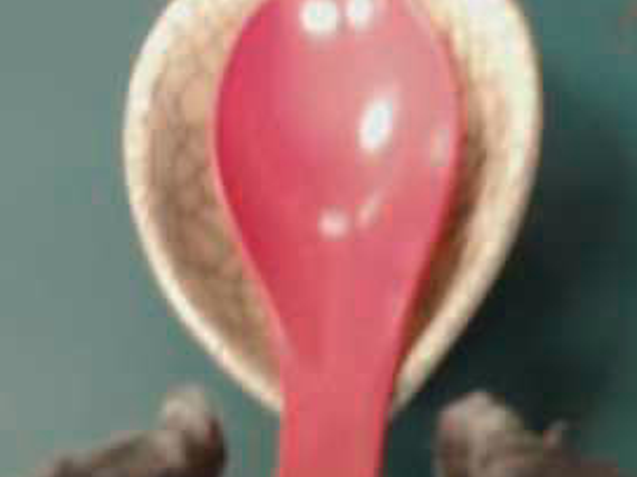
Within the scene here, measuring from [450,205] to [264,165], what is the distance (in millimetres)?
29

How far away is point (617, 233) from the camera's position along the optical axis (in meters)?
0.245

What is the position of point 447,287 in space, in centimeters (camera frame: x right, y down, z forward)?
(1.9, 0.7, 21.9)

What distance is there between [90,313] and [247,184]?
0.039m

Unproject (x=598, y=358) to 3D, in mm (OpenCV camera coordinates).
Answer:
(43, 18, 231)

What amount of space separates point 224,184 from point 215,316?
2.5cm

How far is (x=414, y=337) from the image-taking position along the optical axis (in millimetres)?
213

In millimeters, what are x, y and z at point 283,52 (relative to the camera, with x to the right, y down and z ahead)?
(-5, -29, 243)

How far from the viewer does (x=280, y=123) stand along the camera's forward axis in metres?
0.239

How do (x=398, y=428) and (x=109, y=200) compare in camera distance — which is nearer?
(x=398, y=428)

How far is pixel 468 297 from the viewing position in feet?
0.699

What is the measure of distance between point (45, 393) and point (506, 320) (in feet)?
0.244

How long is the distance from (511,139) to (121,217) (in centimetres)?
7.3

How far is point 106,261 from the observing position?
10.19 inches

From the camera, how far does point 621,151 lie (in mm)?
254

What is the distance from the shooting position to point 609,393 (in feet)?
0.746

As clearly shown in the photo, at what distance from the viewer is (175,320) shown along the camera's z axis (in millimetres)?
249

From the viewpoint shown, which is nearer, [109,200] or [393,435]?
[393,435]

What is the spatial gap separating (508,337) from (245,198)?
46 millimetres

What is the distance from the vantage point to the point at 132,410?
0.787 ft
